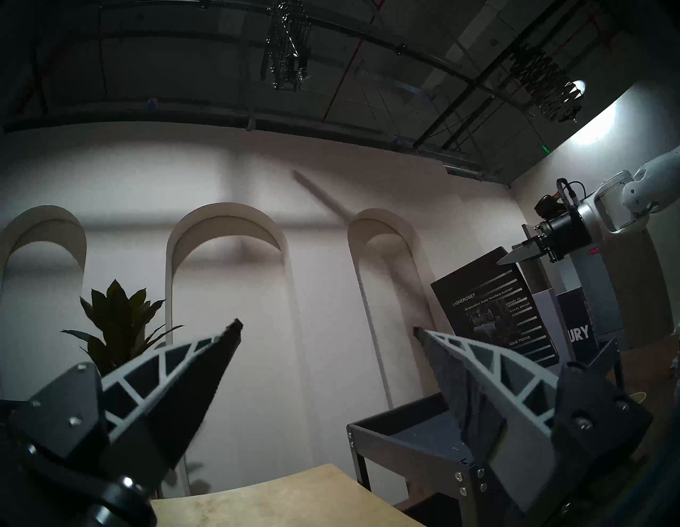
A string stretched from the surface at (433, 86) to the surface at (480, 486) would measure 5.3 meters.
In this image, the depth of the surface at (292, 127) is roughly 2.3 meters.
The camera is separated from the surface at (211, 39) by 2.7 meters.
Looking through the camera, the surface at (359, 299) is about 1.9 meters away.
Comparing how far the surface at (406, 331) and the surface at (433, 86) are from the camera, the nearer is the surface at (406, 331).
The actual distance between the surface at (211, 39) and the surface at (292, 127) is close to 1.9 meters.
In camera coordinates, the surface at (348, 416) has a depth of 1.5 meters.
